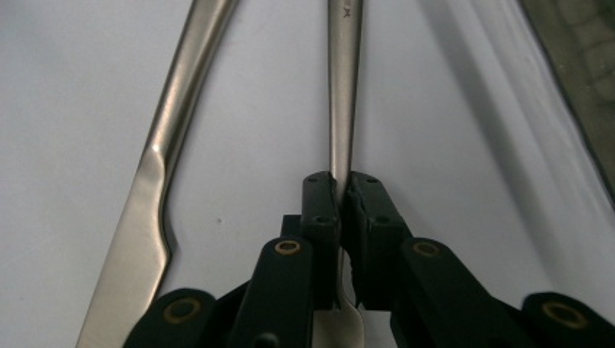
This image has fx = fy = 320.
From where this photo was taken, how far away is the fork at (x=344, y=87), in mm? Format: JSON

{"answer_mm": 100}

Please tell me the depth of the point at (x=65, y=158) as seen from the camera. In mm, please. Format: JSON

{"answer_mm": 114}

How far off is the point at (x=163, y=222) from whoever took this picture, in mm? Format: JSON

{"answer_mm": 114}

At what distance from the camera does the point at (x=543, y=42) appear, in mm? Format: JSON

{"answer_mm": 107}

